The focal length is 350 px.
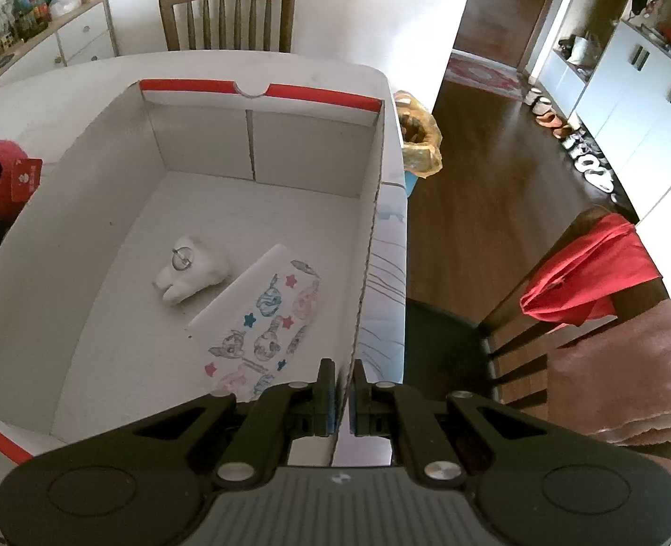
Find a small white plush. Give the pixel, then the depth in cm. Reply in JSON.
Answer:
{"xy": [193, 271], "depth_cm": 22.8}

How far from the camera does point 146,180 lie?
275mm

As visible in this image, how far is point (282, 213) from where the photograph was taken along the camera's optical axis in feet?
0.945

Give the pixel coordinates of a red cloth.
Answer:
[593,271]

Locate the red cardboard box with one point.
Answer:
(108, 214)

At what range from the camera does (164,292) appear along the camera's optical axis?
0.747 feet

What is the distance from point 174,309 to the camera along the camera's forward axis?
0.228 meters

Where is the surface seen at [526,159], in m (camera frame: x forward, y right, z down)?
(1.660, 1.039, -0.639)

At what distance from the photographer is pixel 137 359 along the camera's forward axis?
199mm

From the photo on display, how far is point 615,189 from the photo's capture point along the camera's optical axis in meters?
1.571

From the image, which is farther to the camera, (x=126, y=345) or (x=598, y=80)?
(x=598, y=80)

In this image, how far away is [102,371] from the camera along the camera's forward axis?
0.629 ft

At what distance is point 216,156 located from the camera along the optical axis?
0.956ft

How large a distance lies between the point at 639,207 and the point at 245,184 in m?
2.104

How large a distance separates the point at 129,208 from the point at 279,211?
0.132 metres

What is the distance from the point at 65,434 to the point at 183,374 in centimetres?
9.9

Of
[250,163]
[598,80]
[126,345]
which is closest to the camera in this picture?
[126,345]

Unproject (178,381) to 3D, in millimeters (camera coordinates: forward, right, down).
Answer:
(194, -97, 65)

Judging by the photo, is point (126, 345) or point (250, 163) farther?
point (250, 163)

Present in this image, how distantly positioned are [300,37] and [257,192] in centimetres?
88.0
